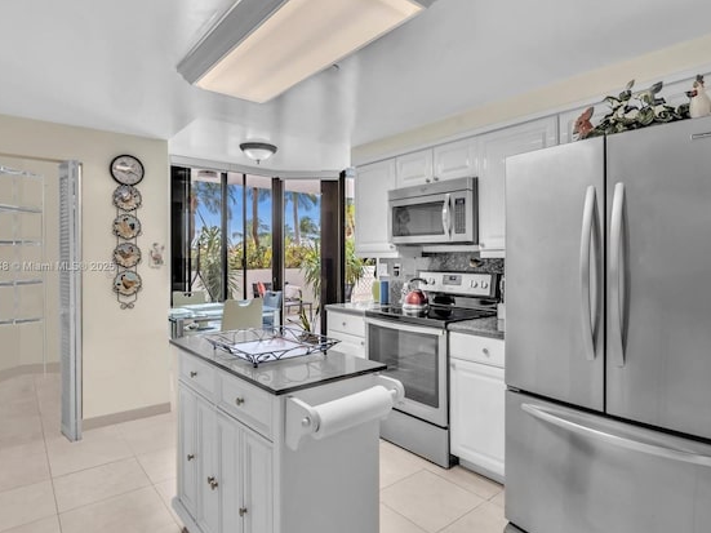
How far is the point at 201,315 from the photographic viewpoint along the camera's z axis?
16.4 ft

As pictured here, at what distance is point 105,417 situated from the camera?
11.8 ft

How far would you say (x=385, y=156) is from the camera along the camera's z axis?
377cm

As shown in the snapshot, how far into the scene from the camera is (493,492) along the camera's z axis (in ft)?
8.36

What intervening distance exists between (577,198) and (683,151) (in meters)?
0.40

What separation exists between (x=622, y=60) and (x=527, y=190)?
0.99m

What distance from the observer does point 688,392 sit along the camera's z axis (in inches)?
61.2

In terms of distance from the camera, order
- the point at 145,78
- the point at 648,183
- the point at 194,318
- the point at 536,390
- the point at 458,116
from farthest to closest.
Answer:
the point at 194,318 > the point at 458,116 > the point at 145,78 > the point at 536,390 > the point at 648,183

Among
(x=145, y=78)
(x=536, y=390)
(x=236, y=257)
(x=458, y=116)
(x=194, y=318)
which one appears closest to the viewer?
(x=536, y=390)

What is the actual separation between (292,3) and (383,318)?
2085 mm

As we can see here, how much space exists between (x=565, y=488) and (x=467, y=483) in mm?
863

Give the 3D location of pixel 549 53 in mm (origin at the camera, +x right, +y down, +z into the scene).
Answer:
(1004, -1103, 2255)

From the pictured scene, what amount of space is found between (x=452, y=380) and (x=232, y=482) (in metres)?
1.51

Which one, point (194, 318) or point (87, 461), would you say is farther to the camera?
point (194, 318)

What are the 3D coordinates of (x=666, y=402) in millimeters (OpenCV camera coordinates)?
(1156, 504, 1608)

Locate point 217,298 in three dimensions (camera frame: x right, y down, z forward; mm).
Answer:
(-1802, 422, 5753)

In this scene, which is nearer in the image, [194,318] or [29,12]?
[29,12]

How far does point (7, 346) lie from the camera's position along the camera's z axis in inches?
179

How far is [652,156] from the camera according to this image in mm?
1652

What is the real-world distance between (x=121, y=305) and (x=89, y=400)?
79cm

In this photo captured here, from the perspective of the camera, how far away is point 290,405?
1.47 m

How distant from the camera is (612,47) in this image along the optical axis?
7.16ft

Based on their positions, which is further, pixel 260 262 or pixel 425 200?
pixel 260 262
